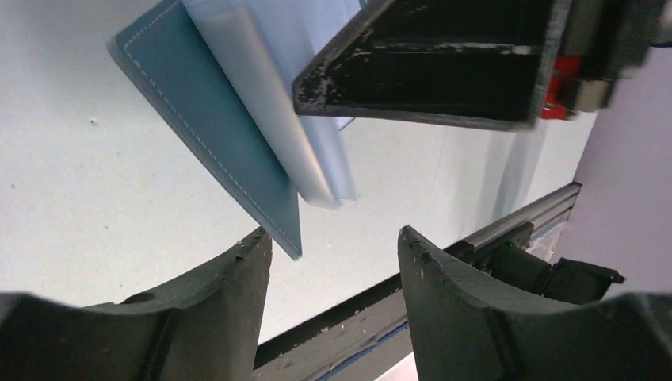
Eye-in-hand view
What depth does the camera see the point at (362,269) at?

Estimated at 11.7 in.

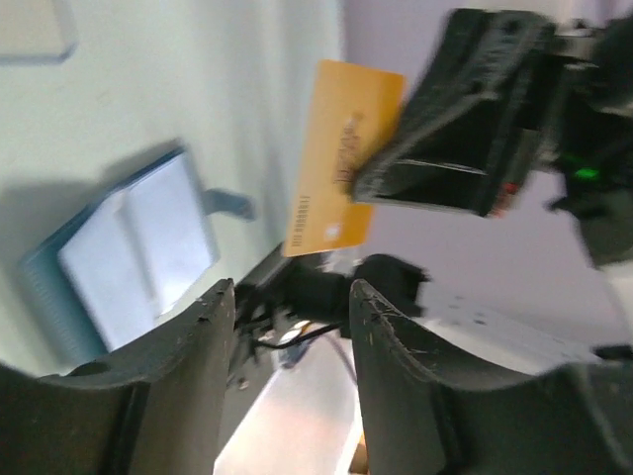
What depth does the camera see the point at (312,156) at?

Estimated at 7.2 in.

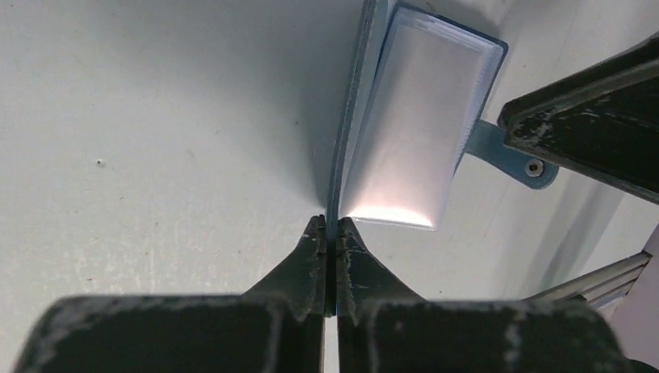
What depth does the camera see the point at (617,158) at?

Estimated at 5.7 in.

